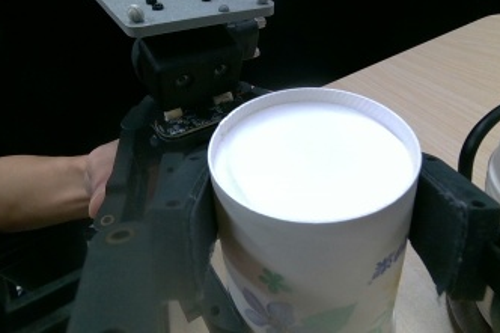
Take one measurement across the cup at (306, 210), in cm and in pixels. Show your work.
Real size ~ 4.7 cm
Edges: (217, 210), (411, 210)
Size in the image = 411 - 217 = 194 px
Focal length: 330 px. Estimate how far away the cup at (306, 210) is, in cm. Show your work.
Depth = focal length * real size / size in the image = 330 * 4.7 / 194 = 8.0 cm
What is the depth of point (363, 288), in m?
0.080
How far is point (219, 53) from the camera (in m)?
0.156
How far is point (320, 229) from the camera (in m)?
0.068
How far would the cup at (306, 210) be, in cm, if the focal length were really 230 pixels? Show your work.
Depth = focal length * real size / size in the image = 230 * 4.7 / 194 = 5.6 cm
